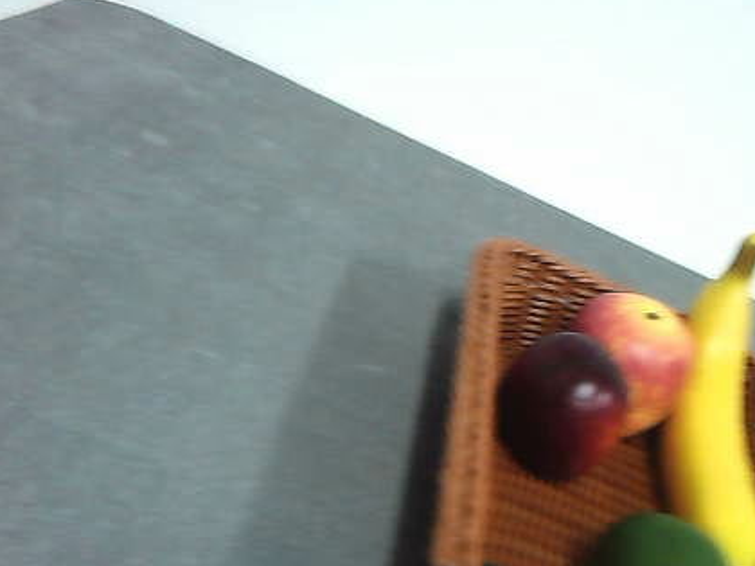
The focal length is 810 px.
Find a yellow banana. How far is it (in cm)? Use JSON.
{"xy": [716, 439], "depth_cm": 40.2}
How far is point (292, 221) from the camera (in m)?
0.50
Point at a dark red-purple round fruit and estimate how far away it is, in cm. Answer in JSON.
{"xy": [563, 405], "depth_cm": 35.9}
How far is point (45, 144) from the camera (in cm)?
44.5
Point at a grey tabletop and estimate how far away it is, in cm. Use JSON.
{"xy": [132, 412], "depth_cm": 32.2}
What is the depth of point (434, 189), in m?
0.65
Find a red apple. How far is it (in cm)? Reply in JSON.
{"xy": [640, 349], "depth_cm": 40.1}
